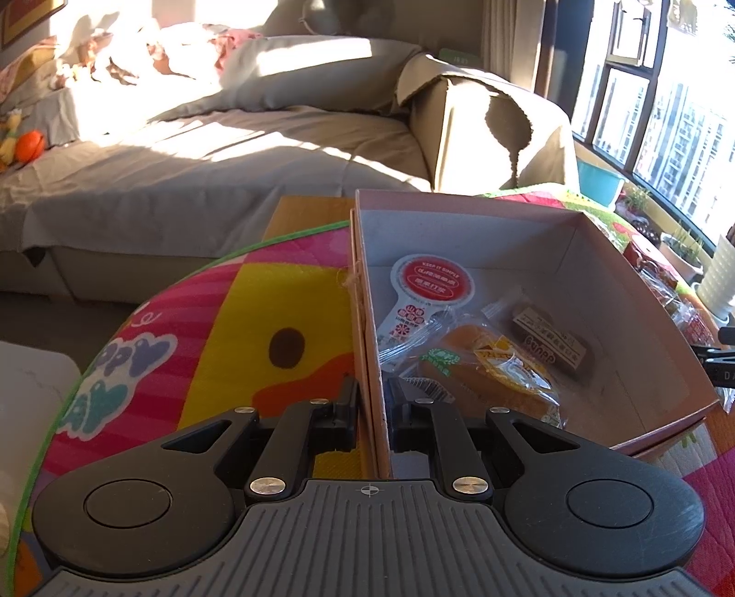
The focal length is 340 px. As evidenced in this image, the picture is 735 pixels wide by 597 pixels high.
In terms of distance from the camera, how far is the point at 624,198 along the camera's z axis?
1891 mm

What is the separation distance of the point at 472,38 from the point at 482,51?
0.459ft

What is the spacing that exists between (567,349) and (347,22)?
50.32 inches

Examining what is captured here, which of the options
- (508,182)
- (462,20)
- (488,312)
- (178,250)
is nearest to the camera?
(488,312)

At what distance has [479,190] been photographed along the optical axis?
0.637 m

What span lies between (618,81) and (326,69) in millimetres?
2926

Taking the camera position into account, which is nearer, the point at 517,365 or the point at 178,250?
the point at 517,365

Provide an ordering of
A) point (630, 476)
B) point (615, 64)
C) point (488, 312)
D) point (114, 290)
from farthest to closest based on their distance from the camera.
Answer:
point (615, 64), point (114, 290), point (488, 312), point (630, 476)

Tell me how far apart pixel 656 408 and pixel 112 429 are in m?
0.325

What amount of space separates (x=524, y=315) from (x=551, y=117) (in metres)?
0.508

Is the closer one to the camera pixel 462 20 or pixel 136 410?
pixel 136 410

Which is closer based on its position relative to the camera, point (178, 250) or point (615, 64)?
point (178, 250)

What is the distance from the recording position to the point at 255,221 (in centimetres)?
65.4

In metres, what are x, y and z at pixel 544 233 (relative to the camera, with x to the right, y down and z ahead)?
(0.148, -0.059, 0.259)

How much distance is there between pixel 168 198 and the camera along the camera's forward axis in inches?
24.18

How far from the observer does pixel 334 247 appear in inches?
11.52

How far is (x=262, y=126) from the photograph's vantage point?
814mm

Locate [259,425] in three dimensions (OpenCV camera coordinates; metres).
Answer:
(-0.030, 0.033, 0.086)

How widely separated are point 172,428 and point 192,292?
11.8 centimetres

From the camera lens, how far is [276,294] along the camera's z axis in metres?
0.240

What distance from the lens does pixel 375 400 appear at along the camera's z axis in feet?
0.364

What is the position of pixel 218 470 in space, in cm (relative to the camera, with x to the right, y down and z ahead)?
(-3.2, 3.6, 6.3)

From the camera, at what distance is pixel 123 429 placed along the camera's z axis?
14.8cm
